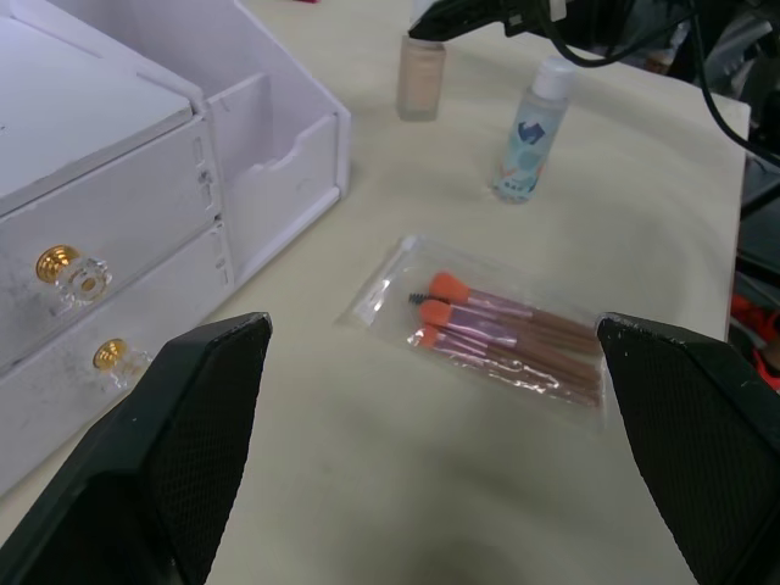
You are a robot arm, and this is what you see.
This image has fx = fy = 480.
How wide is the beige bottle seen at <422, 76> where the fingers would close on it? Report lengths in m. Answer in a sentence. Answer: The width of the beige bottle seen at <422, 76> is 0.038 metres.
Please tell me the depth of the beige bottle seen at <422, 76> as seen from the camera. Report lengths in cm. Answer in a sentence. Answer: The estimated depth of the beige bottle seen at <422, 76> from the camera is 40.2 centimetres.
